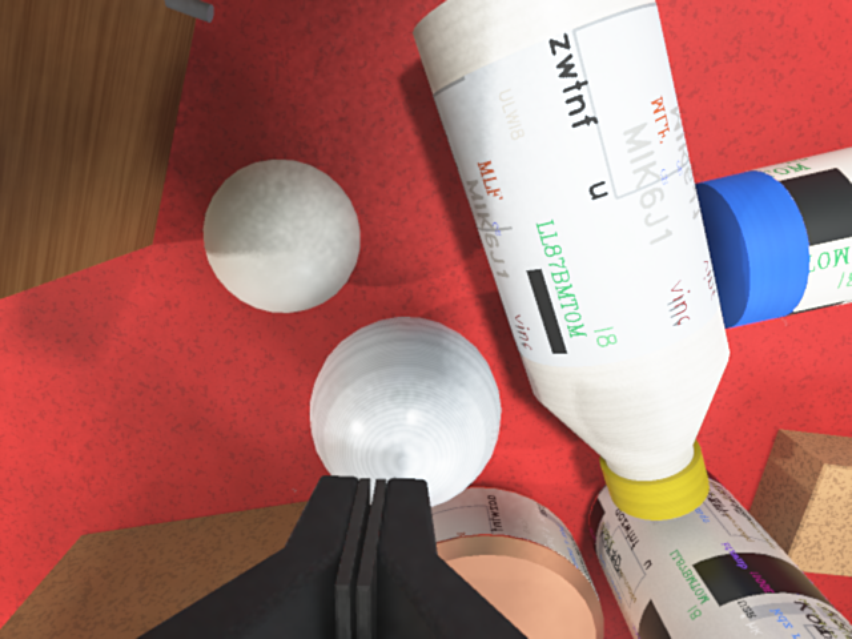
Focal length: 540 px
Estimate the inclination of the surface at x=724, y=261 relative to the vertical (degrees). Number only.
0
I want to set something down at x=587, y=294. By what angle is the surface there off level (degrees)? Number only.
23
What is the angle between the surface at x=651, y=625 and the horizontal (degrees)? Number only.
90
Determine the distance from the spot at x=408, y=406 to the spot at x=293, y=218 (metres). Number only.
0.055
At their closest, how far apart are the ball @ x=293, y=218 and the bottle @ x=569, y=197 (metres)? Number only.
0.031
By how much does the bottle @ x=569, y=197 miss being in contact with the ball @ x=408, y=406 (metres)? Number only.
0.010
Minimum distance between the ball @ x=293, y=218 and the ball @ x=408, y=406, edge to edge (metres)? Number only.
0.012
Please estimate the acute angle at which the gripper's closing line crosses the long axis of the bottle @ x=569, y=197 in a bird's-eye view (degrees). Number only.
68
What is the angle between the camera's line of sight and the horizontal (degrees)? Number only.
73
